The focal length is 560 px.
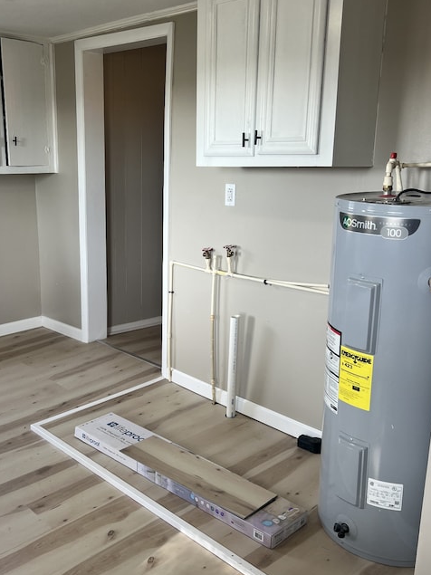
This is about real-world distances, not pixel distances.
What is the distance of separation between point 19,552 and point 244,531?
35.4 inches

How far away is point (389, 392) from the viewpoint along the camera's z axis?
2.04 metres

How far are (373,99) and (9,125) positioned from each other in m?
2.73

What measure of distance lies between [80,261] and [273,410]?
6.87 feet

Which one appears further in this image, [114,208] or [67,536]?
[114,208]

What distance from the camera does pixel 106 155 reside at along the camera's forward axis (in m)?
4.51

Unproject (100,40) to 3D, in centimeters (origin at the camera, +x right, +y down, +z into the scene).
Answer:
(-80, -172, 390)

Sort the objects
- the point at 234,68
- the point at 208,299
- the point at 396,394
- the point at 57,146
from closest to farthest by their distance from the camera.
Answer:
1. the point at 396,394
2. the point at 234,68
3. the point at 208,299
4. the point at 57,146

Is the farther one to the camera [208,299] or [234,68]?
[208,299]

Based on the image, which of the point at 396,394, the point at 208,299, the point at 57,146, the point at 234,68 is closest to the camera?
the point at 396,394

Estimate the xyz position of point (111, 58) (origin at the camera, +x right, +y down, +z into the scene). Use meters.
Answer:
(-0.81, -1.79, 4.38)

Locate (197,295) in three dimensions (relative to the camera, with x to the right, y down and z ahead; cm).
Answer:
(-11, 5, 357)

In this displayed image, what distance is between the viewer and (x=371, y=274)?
6.58 feet

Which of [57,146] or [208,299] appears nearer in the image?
[208,299]

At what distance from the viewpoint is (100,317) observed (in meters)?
4.62

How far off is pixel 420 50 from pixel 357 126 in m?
0.39

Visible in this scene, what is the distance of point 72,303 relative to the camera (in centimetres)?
464

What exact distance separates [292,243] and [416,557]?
5.12 feet

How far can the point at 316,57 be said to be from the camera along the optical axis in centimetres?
242

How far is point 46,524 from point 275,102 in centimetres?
211

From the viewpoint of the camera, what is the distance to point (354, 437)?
7.05 feet

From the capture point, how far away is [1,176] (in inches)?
176

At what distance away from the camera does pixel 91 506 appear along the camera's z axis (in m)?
2.47
